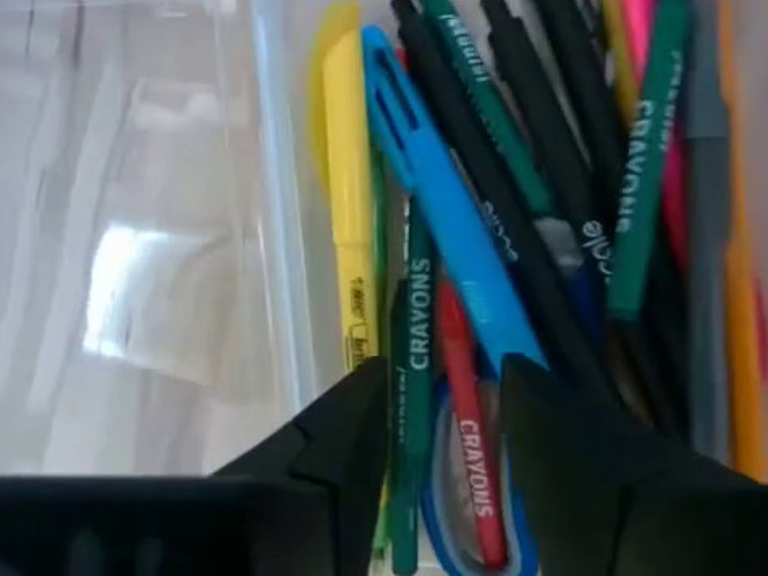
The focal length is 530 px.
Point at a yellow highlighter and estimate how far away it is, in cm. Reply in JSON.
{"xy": [337, 81], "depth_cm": 13.6}
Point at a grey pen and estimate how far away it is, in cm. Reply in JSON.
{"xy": [707, 123], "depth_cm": 12.2}
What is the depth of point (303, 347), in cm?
17.4
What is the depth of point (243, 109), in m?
0.172
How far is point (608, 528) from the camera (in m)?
0.063
